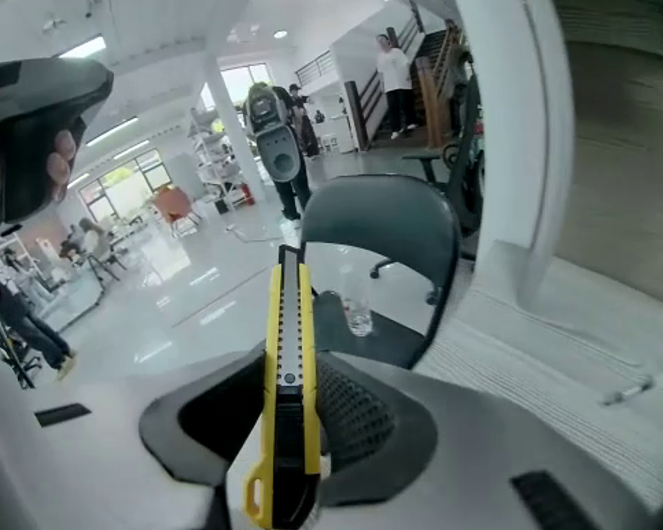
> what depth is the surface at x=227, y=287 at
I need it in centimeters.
166.0 cm
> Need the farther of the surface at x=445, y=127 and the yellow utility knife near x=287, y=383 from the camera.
the surface at x=445, y=127
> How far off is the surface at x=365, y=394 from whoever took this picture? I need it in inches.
2.8 in
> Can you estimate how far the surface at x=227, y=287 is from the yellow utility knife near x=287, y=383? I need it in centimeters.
180.3 cm
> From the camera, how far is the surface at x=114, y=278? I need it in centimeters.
213.3 cm
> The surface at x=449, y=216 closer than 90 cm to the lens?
yes
